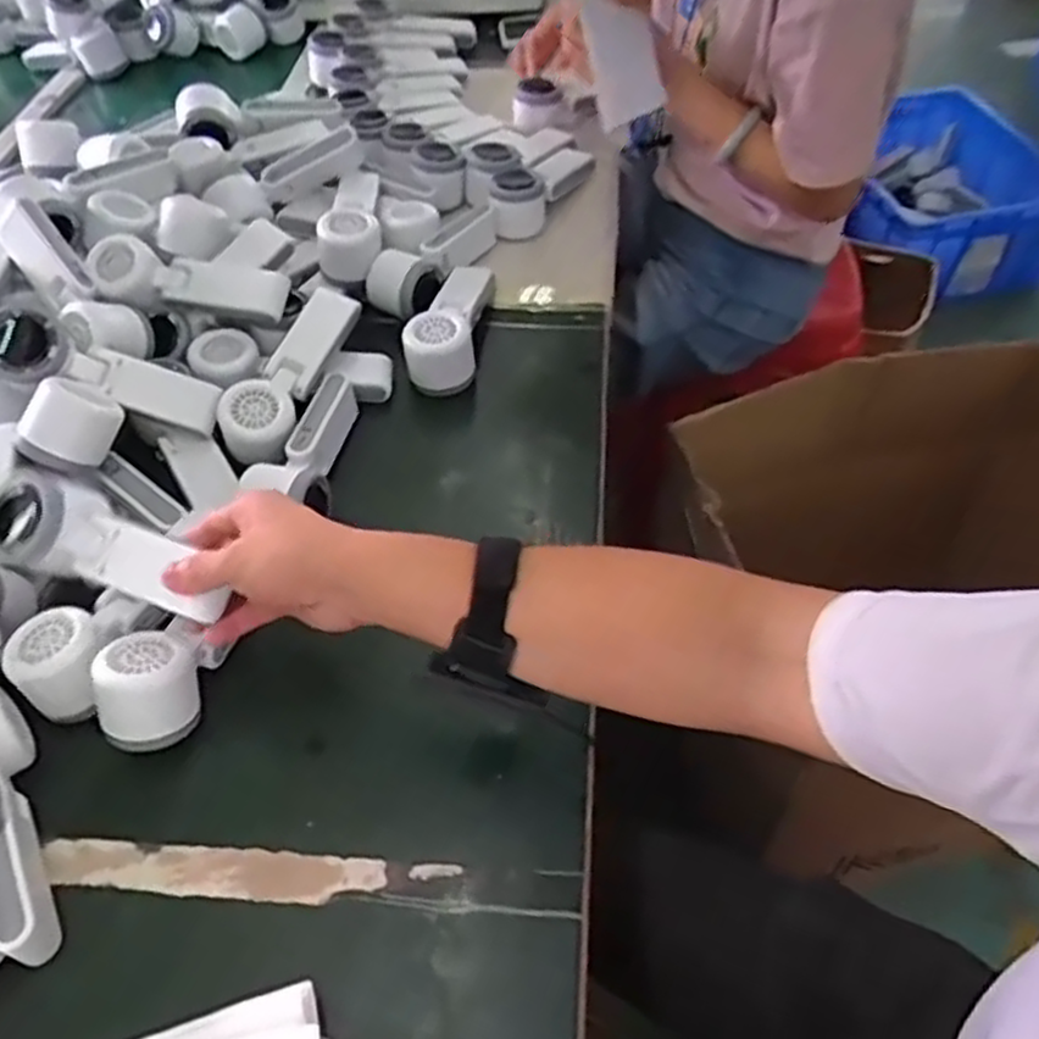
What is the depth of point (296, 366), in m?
0.69
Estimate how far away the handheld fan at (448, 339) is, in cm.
77.2
